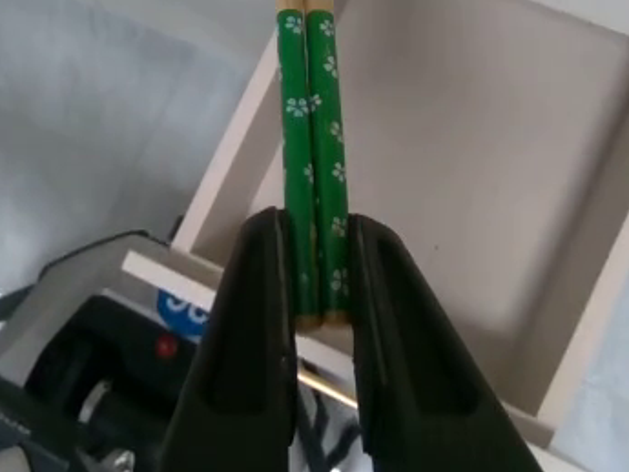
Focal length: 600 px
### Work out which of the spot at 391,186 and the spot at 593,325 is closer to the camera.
spot at 593,325

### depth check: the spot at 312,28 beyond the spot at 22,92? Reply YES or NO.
NO

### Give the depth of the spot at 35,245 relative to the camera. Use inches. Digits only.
41.5

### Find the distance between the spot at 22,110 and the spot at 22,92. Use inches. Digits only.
1.4

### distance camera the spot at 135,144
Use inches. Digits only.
41.4

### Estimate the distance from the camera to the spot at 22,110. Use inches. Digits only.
42.6

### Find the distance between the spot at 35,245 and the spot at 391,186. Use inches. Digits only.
28.0

